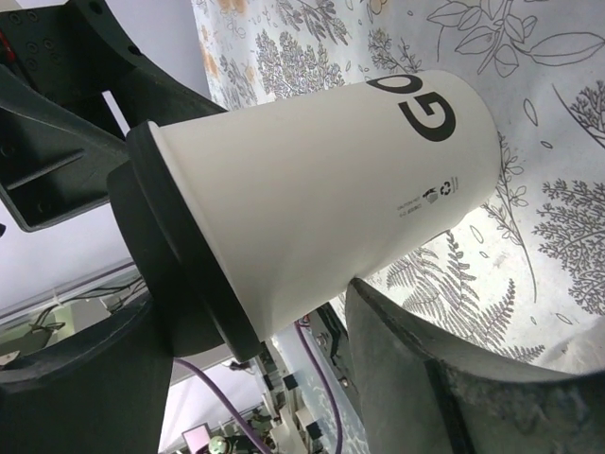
I'm trying to figure out if the spot at <284, 39> or the spot at <595, 238> is closer to the camera. Which? Use a full sentence.
Weighing the spot at <284, 39> against the spot at <595, 238> for camera distance, the nearer is the spot at <595, 238>.
please estimate depth for the spot at <331, 146>
(in centimeters) Roughly is fine. Use a full sentence.
The distance between the lens and the spot at <331, 146> is 13 centimeters.
Please determine whether the spot at <578, 200> is closer to the camera than the spot at <423, 277>.
yes
What's the distance from my viewpoint to the spot at <595, 115>, in centimeters? Roughly is fine. Tell me briefly.
The depth of the spot at <595, 115> is 12 centimeters.
Estimate how far the spot at <81, 342> lies from the spot at <595, 238> in the physical scene. (in centimeters) Roughly is fine. Use a full sentence.
The vector from the spot at <595, 238> to the spot at <81, 342> has a length of 15 centimeters.
From this vantage point, how far off is the spot at <81, 342>, in centimeters? Roughly is fine. Use a full sentence.
As far as I can tell, the spot at <81, 342> is 8 centimeters from the camera.
